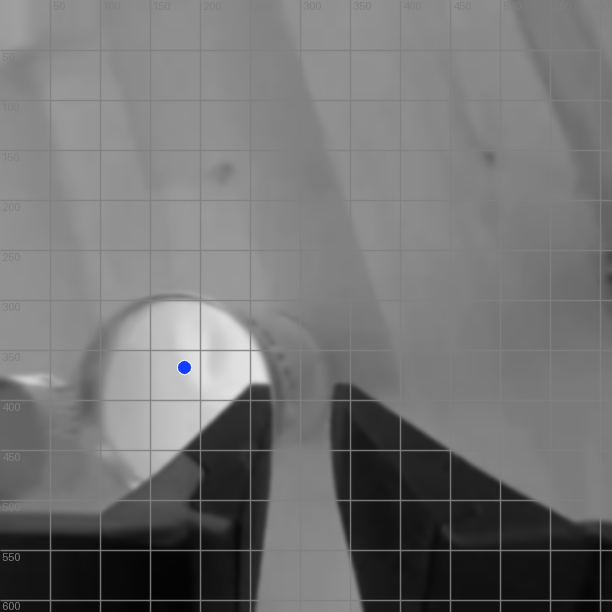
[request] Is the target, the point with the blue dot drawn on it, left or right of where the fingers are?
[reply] Left.
